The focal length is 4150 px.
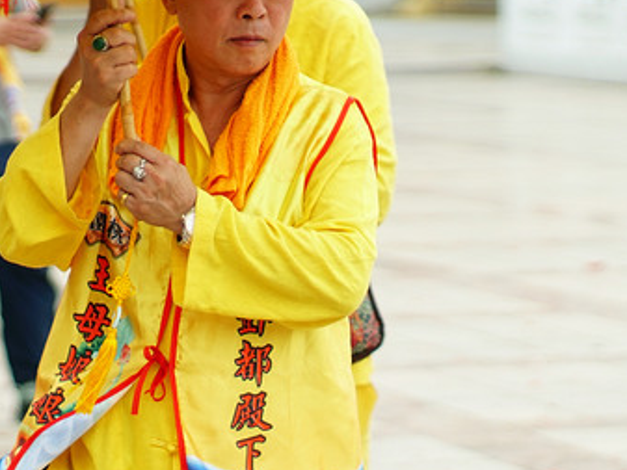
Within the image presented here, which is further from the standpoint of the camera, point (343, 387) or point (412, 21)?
point (412, 21)

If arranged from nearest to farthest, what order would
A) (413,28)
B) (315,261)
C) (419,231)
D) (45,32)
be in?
(315,261) → (45,32) → (419,231) → (413,28)

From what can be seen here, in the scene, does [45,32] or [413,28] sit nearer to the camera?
[45,32]

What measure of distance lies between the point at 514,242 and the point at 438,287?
2237 mm

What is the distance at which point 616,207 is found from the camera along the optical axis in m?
21.8

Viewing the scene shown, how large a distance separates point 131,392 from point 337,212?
40cm

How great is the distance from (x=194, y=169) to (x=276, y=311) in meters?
0.39

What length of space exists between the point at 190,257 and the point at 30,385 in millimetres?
6951

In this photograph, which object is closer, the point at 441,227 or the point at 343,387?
the point at 343,387

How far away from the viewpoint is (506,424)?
41.9ft

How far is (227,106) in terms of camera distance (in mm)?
6298

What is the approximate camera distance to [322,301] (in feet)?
19.4

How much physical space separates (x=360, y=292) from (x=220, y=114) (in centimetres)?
50

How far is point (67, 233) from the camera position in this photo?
6212 millimetres

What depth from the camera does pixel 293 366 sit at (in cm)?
610

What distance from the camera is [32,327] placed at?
12357mm

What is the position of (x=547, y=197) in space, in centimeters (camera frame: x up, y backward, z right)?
(20, -2256, 127)

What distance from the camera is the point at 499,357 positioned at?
48.0 feet

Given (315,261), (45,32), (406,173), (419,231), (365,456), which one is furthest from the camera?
(406,173)

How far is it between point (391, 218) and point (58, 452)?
50.0ft

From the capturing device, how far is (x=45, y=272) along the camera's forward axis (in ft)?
41.2

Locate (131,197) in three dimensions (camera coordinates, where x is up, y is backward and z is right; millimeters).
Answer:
(53, -5904, -260)

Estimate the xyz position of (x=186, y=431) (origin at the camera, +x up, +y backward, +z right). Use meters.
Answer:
(-0.28, -5.95, -0.18)
